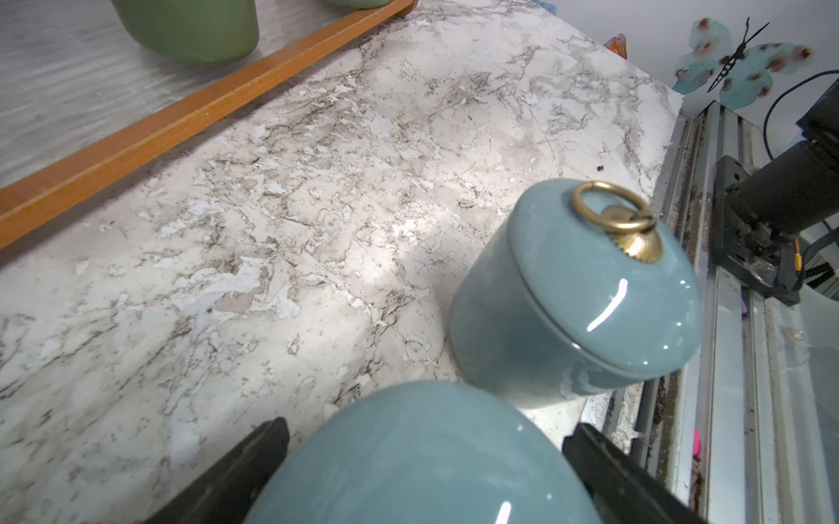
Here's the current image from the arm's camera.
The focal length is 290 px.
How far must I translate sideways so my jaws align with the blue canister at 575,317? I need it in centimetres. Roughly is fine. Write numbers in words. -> right four centimetres
